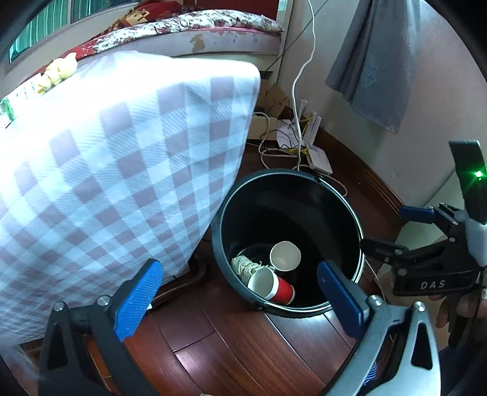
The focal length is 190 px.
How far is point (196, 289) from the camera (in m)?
0.411
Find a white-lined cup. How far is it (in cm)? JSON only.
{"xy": [285, 256], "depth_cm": 37.9}
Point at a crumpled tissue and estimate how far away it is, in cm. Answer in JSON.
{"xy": [243, 264], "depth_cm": 38.9}
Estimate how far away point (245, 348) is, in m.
0.336
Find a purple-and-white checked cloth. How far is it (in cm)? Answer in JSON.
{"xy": [122, 159], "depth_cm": 8.3}
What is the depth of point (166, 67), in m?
0.075
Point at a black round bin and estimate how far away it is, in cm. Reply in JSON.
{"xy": [292, 175], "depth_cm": 31.0}
